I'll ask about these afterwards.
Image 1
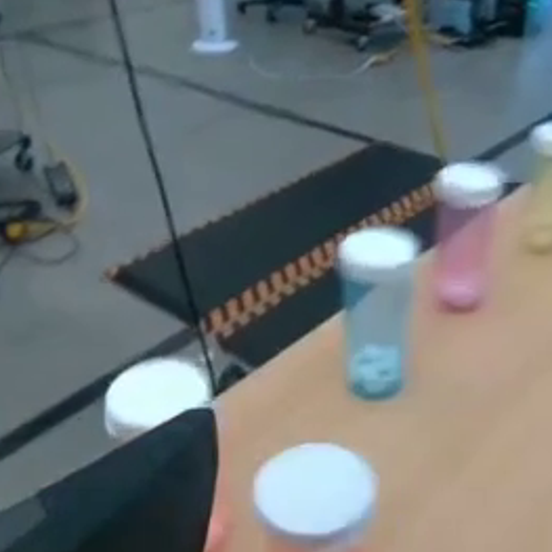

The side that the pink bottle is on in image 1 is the right.
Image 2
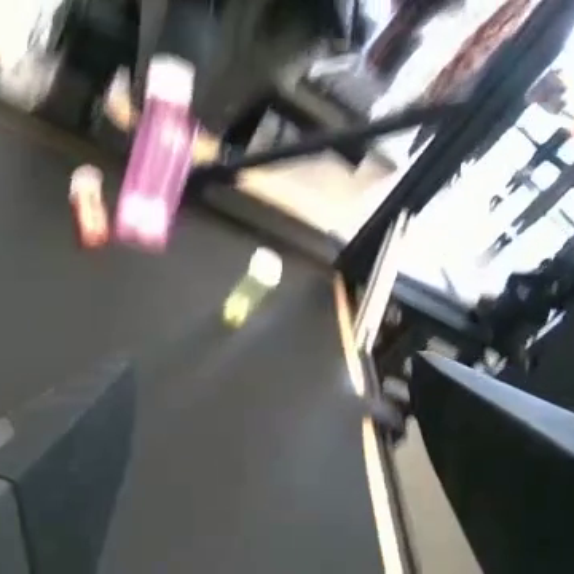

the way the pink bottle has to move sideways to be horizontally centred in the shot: right.
